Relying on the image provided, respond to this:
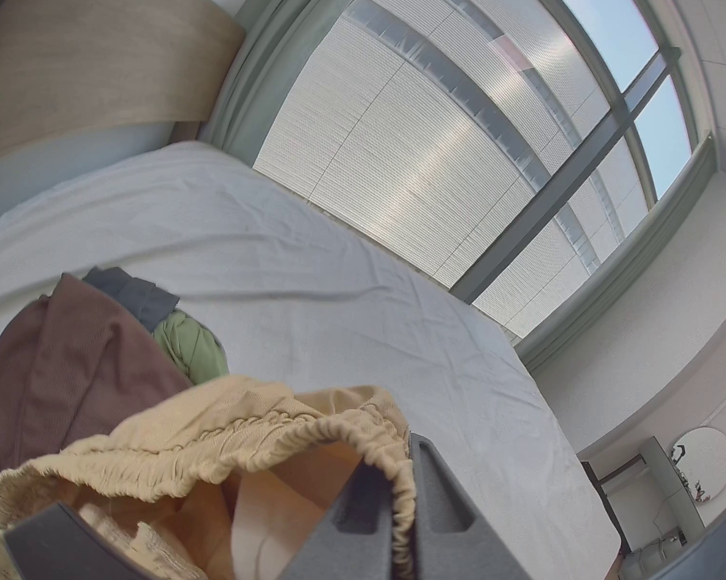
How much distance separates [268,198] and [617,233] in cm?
217.7

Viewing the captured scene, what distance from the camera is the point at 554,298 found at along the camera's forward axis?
4.862 feet

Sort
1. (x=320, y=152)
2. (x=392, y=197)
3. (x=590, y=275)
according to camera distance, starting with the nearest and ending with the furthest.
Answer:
1. (x=320, y=152)
2. (x=392, y=197)
3. (x=590, y=275)

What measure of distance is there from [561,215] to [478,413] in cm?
130.9

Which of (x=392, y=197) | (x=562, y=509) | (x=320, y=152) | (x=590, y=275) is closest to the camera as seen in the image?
(x=562, y=509)

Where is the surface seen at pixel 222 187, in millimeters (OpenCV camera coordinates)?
(-442, -320, 703)

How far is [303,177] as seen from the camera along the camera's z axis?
3.614 ft

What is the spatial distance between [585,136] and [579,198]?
40.0 cm

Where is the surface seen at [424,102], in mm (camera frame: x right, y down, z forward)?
(254, -862, 955)

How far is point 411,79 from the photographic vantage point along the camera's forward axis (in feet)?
2.955

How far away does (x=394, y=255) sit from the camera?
1.356 metres

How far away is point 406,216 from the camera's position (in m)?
1.249

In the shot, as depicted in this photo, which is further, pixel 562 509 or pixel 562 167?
pixel 562 167

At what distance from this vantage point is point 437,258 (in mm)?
1403

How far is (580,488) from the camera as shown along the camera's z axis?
0.518 meters

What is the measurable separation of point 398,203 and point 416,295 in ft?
1.675

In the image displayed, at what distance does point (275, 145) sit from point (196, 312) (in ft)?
3.129

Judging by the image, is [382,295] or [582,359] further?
[582,359]

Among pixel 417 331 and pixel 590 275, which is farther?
pixel 590 275

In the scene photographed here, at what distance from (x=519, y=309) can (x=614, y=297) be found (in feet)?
2.809

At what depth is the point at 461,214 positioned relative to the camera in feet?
4.161

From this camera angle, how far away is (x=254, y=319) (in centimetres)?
42.3

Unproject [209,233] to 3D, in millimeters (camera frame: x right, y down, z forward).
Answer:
(-343, -128, 509)
